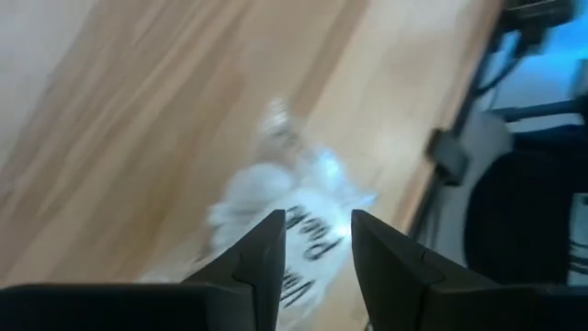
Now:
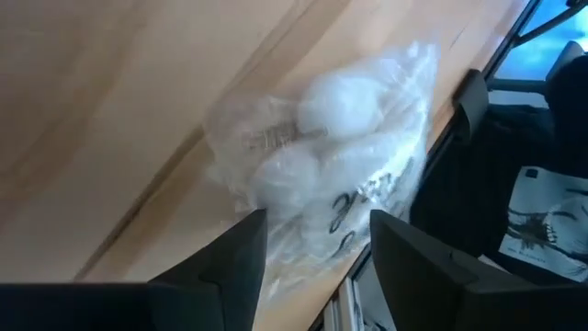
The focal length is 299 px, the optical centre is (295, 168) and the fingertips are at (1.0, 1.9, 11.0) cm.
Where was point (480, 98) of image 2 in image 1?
[454, 149]
